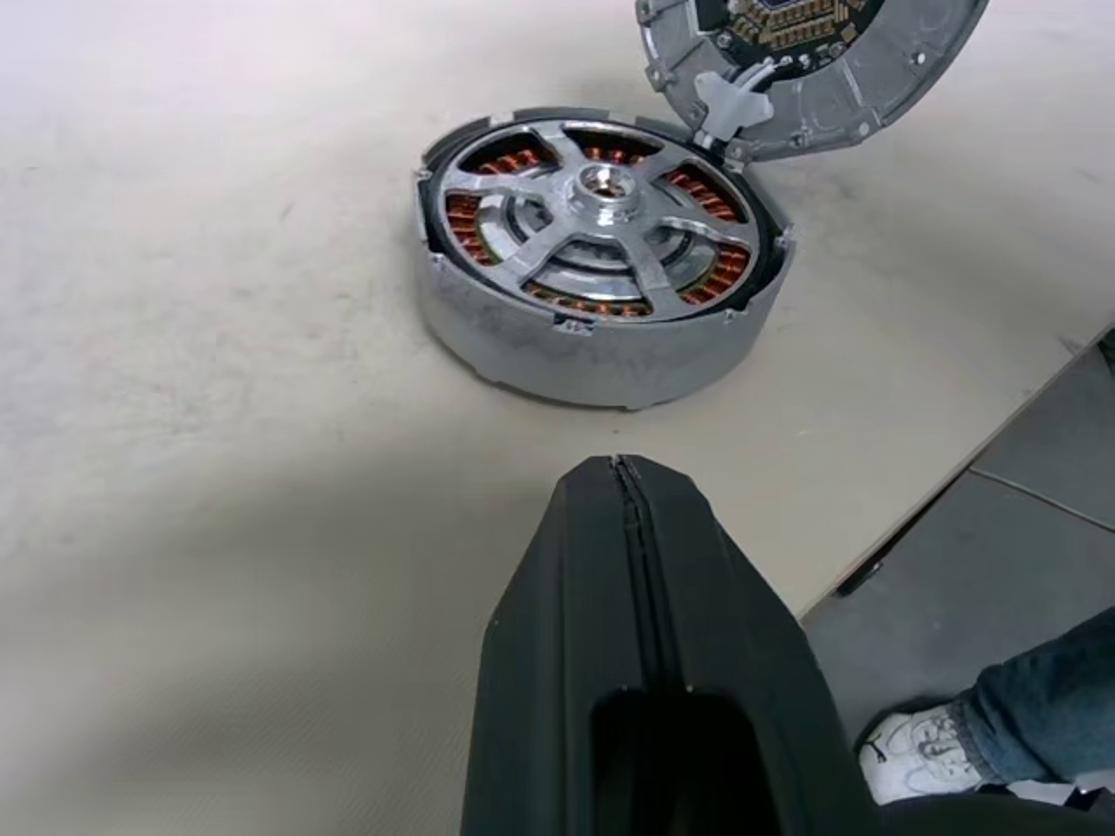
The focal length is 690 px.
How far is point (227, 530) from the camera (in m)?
0.133
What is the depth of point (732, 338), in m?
0.159
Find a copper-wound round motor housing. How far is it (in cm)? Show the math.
Pixel: (610, 269)
Edges: (421, 228), (775, 290)
Size in the image = sqrt((775 - 421)**2 + (290 - 228)**2) = 359 px
Actual size ~ 8.4 cm
Distance from the camera = focal length * actual size / size in the image = 690 * 8.4 / 359 = 16.1 cm
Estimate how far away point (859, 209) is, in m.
0.228
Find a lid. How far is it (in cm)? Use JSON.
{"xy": [772, 79], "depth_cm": 17.8}
